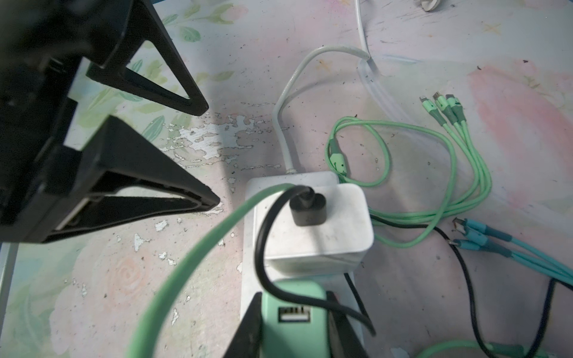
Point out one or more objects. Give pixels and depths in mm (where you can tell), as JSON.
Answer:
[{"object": "white adapter", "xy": [316, 229], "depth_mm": 91}, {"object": "mint-green plug", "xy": [292, 322], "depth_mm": 75}, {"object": "white power strip", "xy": [266, 184]}]

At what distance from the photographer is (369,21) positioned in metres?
0.29

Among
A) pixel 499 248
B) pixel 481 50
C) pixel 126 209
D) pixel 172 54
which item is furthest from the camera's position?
pixel 481 50

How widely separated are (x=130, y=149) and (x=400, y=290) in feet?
0.61

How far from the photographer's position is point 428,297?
0.503ft

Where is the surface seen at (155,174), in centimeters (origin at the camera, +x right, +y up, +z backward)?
(-5.6, 0.5, -8.3)

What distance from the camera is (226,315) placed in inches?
6.35

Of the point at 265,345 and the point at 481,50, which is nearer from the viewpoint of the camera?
the point at 265,345

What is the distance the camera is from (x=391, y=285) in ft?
0.52

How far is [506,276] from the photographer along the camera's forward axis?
0.15m

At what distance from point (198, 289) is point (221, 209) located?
0.07 metres

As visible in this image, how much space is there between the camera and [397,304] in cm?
15.4

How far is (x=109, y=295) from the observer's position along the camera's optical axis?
0.576ft

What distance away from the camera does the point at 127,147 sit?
0.07 m

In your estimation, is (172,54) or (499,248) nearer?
(172,54)

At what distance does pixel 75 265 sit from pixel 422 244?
0.31 meters

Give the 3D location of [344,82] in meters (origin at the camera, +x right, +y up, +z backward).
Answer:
(0.064, 0.119, -0.246)

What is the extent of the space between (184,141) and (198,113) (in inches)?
3.26
